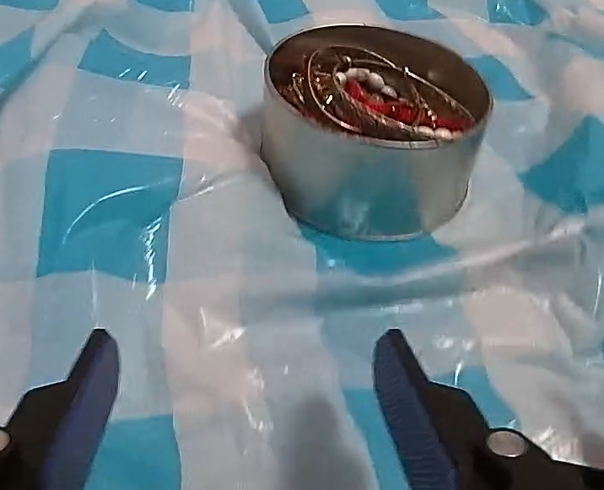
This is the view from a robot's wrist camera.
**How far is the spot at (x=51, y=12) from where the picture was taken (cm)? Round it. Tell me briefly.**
About 24 cm.

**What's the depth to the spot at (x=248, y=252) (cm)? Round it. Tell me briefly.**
Close to 19 cm.

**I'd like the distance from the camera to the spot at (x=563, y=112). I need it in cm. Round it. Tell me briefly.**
The spot at (x=563, y=112) sits about 26 cm away.

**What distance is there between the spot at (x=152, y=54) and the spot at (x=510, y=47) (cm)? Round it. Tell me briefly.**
It comes to 25 cm.

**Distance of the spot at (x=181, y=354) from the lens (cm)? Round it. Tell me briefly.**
Maybe 17 cm.

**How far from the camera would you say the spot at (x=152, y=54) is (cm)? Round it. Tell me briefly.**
It's roughly 27 cm from the lens.

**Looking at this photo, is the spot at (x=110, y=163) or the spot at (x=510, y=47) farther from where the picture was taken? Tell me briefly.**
That would be the spot at (x=510, y=47).

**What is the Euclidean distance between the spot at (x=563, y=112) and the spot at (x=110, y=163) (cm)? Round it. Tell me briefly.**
The distance is about 23 cm.

